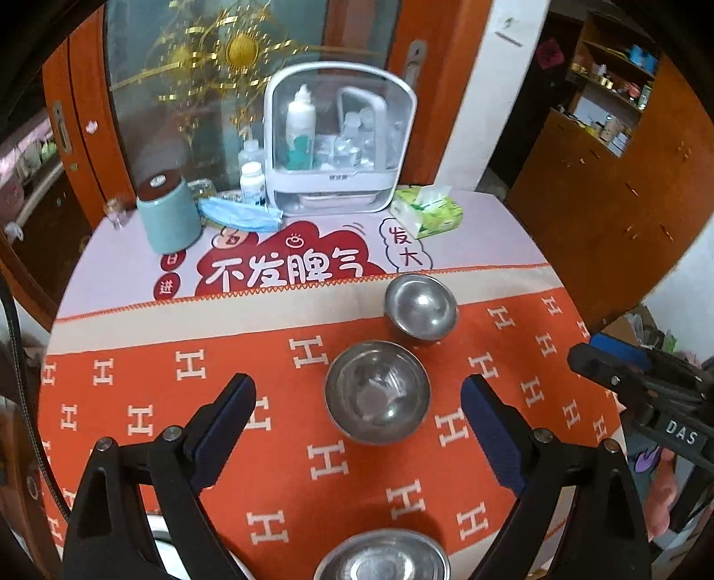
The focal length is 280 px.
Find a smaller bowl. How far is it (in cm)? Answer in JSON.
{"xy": [420, 307], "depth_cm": 39.9}
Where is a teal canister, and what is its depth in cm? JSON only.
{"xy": [167, 214], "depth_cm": 36.5}
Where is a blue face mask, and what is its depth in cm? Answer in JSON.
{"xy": [238, 214], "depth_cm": 46.0}
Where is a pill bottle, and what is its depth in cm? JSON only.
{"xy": [252, 181], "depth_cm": 45.6}
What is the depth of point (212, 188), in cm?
49.5
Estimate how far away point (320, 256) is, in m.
0.474
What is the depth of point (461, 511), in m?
0.265
